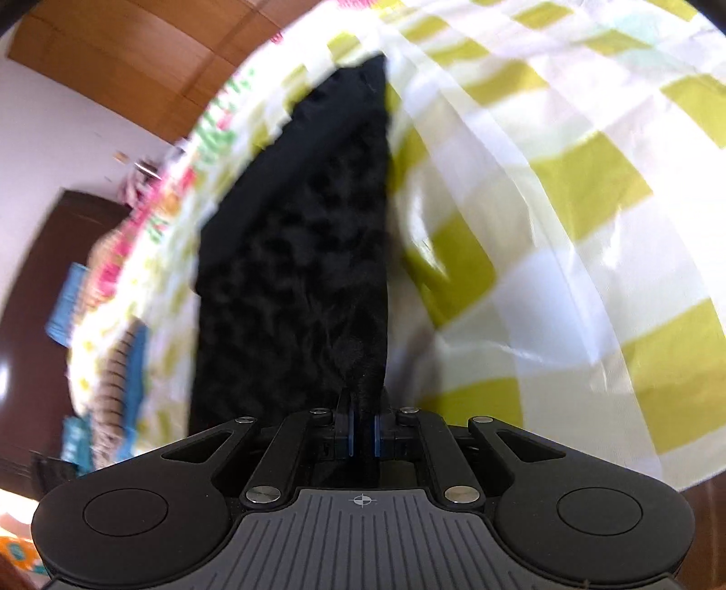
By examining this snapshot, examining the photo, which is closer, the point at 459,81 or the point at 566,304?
the point at 566,304

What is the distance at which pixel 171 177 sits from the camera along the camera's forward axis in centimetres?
102.6

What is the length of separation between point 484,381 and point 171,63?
2625mm

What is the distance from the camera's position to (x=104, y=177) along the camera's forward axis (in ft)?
5.105

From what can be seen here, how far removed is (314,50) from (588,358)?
670mm

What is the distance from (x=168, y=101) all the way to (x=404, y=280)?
2646 mm

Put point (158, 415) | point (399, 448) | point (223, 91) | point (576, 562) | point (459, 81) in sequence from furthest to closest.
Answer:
point (223, 91)
point (158, 415)
point (459, 81)
point (399, 448)
point (576, 562)

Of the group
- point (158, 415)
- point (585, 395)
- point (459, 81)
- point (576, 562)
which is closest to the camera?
point (576, 562)

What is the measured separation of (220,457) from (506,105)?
0.801ft

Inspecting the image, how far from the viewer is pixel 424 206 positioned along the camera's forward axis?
0.211 metres

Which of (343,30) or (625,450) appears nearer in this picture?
(625,450)

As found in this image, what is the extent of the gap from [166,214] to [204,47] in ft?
5.662

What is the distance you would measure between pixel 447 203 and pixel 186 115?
261.9 centimetres

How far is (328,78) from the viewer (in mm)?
355

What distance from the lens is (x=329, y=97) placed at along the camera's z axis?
0.325 meters

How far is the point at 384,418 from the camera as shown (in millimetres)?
101

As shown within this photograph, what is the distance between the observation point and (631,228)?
0.117 m

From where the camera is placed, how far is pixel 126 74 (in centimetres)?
147.7

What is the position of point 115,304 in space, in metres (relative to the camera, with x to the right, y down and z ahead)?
(-0.798, -0.038, 0.874)

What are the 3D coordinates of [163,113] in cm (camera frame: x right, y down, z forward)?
(-149.4, -151.0, 186.1)

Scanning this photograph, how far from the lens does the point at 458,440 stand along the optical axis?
81 millimetres

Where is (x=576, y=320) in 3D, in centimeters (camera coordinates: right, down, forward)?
(9.5, 0.2, 13.0)

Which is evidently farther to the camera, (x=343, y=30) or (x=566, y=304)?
(x=343, y=30)
